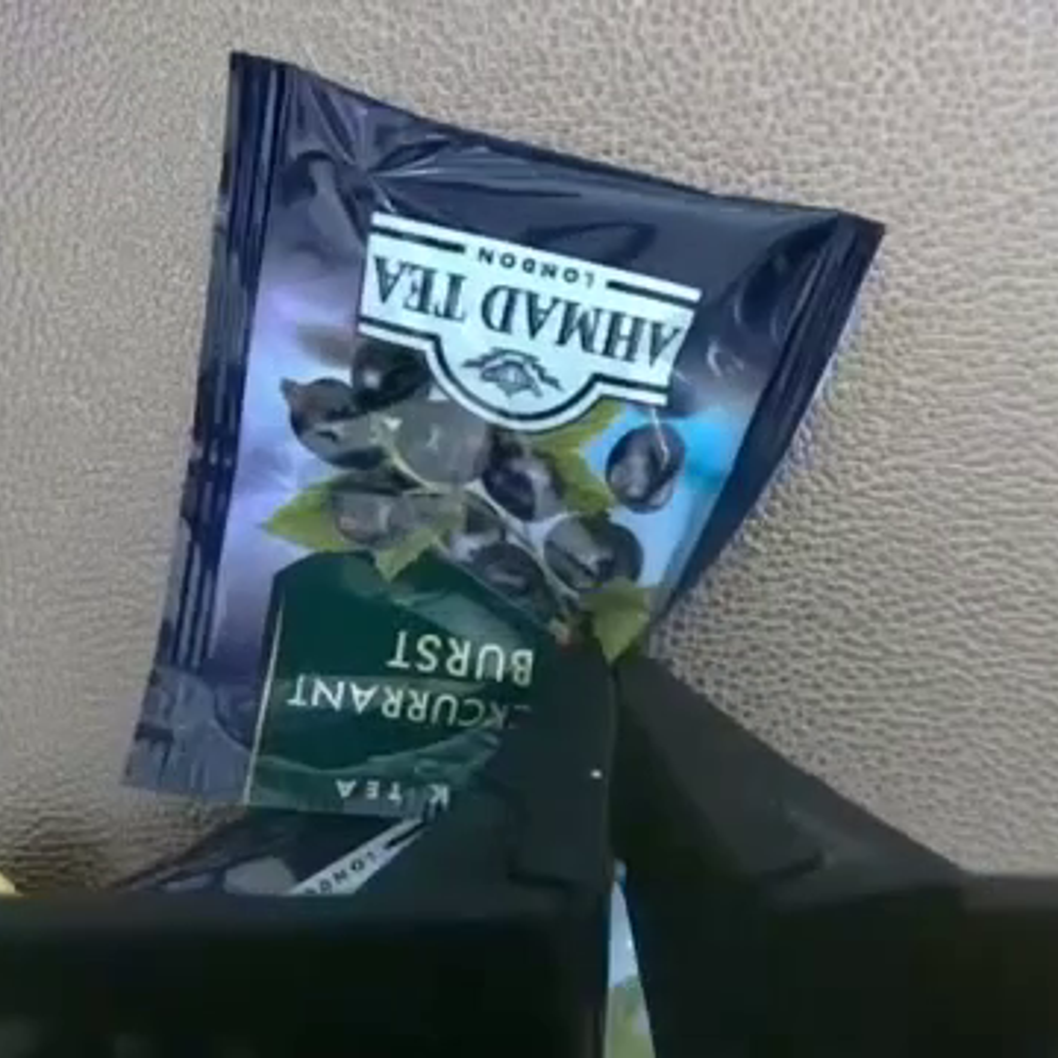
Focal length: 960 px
Teleop here, how wide is the dark sachet at 521,327 so I can set the jaws?
Answer:
53 mm
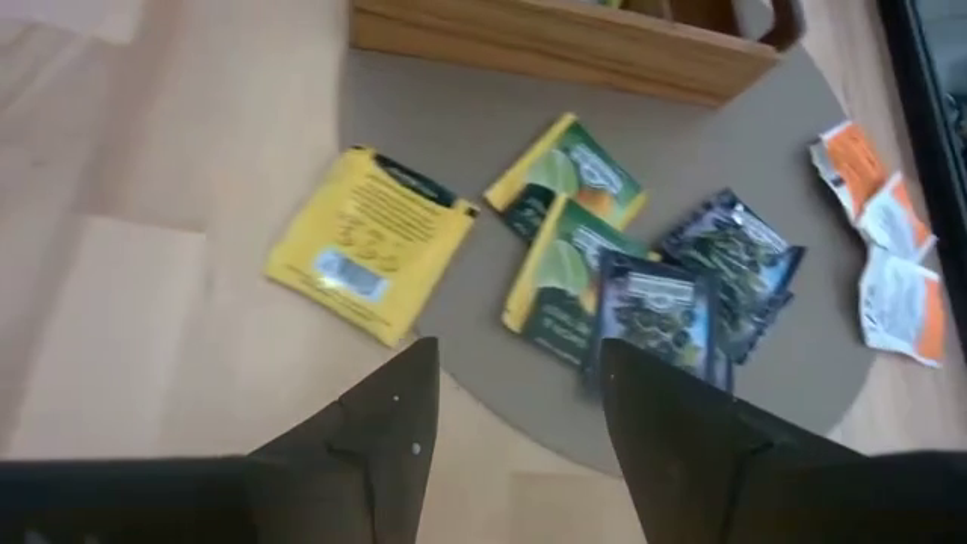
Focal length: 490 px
Teleop here, how wide is the yellow sachet at 360,256 so I can set the jaws?
Answer:
65 mm
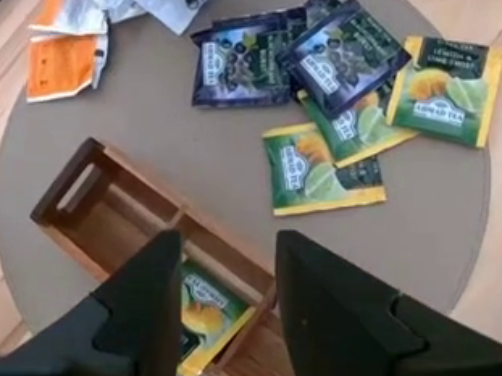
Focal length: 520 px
Teleop here, how wide is the yellow-green tea sachet at 446,86 so I can set the jaws?
Answer:
65 mm
